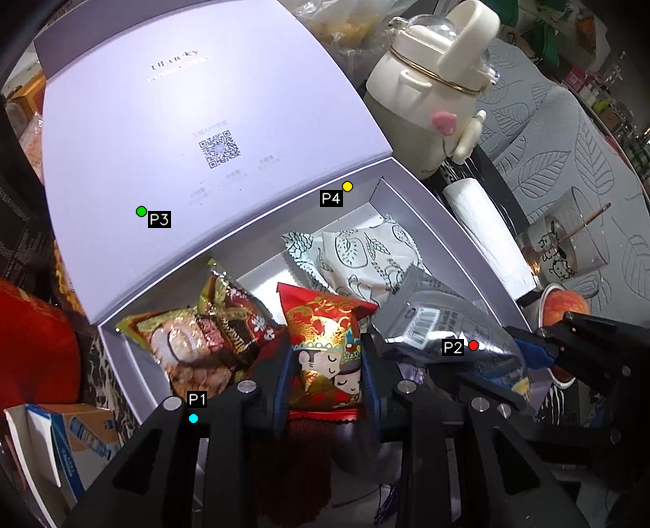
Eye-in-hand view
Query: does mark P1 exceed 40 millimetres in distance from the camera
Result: yes
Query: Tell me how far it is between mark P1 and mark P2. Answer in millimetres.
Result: 109
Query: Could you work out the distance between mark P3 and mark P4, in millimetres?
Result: 129
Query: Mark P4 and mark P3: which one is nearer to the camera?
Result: mark P3
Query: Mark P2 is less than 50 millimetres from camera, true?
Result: no
